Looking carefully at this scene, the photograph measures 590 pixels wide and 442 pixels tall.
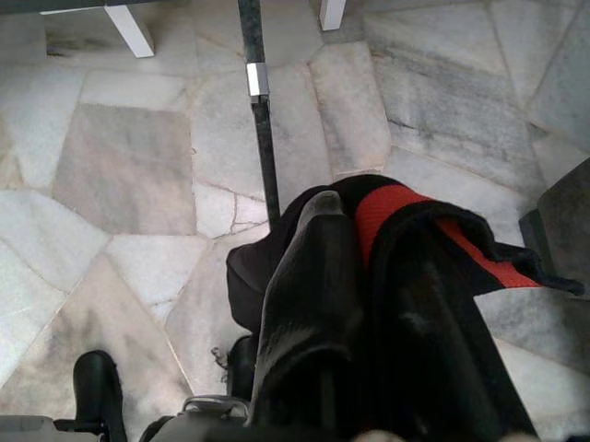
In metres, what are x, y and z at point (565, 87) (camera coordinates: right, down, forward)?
(0.552, -0.265, 0.756)

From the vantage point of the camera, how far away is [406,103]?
0.739 metres

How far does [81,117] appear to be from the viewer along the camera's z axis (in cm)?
71.7

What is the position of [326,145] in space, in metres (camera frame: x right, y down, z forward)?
(0.062, -0.138, 0.717)

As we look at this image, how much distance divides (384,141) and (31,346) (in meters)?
0.727

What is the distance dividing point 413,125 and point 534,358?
47.5cm

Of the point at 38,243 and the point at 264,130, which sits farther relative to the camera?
the point at 38,243

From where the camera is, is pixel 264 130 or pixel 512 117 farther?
pixel 512 117

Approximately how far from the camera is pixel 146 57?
744 mm

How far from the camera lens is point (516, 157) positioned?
0.724 meters

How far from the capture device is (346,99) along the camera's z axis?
73.6 cm

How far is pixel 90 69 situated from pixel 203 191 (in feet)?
1.124

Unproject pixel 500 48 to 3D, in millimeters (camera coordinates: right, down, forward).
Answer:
(427, -353, 770)

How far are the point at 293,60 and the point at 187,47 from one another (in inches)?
8.48

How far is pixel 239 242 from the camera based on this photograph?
0.677m

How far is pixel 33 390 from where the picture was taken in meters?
0.617

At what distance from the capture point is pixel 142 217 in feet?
2.235

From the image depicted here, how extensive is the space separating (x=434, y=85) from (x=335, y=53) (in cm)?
21.1

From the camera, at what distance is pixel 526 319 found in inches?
26.21

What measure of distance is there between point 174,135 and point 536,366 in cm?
78.0

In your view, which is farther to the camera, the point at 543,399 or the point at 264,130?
the point at 543,399
